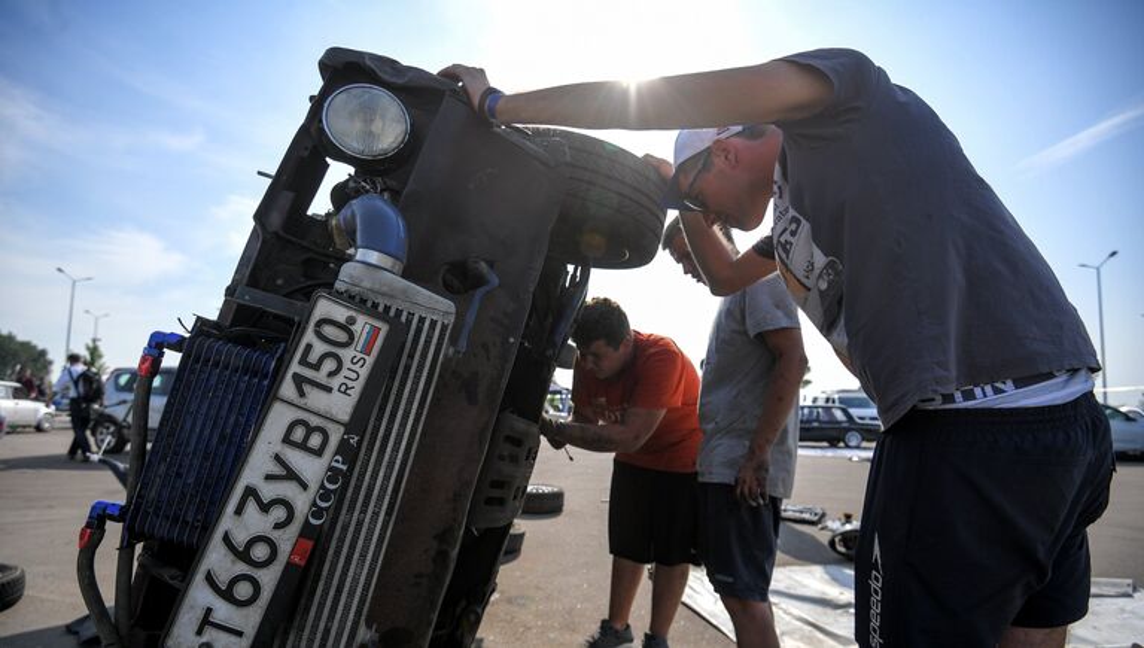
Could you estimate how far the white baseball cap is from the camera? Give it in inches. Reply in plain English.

The white baseball cap sits about 53.7 inches away.

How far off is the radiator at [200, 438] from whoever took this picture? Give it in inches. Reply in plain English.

Depth: 46.6 inches.

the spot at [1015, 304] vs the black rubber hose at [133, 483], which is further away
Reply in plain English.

The black rubber hose at [133, 483], I'd say.

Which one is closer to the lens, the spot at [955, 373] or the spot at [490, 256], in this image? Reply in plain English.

The closer one is the spot at [955, 373].

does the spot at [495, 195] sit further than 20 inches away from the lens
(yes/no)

yes

